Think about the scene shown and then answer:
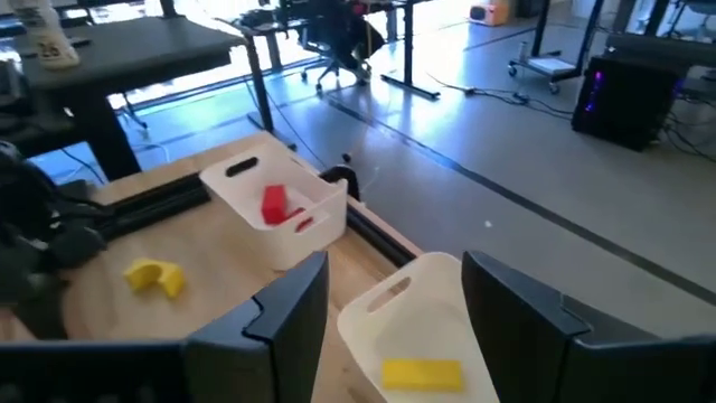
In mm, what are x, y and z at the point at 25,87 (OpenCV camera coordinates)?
(-768, -258, 811)

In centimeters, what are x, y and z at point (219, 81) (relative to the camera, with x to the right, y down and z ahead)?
(-137.0, -113.9, 339.8)

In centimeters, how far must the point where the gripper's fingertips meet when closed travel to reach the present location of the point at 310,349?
3.8

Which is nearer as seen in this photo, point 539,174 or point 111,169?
point 111,169

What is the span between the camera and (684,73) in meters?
2.03

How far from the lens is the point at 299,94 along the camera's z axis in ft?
10.80

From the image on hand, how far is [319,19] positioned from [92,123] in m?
1.79

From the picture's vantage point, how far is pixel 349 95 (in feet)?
10.59

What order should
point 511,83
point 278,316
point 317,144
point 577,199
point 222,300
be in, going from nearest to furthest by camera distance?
point 278,316, point 222,300, point 577,199, point 317,144, point 511,83

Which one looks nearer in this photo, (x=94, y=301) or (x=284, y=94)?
(x=94, y=301)

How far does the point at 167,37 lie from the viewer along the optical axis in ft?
3.14

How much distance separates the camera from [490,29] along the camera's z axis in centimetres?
471.5

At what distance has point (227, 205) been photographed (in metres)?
0.48

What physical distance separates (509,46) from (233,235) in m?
4.44

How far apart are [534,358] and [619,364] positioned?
0.071 feet

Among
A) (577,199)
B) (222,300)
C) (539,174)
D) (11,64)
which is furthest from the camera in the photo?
(539,174)

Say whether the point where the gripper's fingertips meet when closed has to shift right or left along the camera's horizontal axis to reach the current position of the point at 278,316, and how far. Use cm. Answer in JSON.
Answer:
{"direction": "left", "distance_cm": 2.7}

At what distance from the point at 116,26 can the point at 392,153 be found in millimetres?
1610

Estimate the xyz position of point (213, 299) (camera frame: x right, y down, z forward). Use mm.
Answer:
(-188, 120, 447)

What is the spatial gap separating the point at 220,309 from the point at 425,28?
15.851 feet

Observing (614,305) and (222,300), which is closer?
(222,300)

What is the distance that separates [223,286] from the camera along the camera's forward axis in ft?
1.52

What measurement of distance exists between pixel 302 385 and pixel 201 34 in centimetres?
111.9

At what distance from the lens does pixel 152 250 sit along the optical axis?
20.60 inches

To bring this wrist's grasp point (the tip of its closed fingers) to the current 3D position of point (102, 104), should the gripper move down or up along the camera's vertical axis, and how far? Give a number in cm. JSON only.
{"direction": "up", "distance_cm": 23.3}

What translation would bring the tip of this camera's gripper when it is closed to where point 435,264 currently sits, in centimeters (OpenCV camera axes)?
(6.3, 4.7, 27.0)

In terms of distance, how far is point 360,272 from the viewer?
0.47 meters
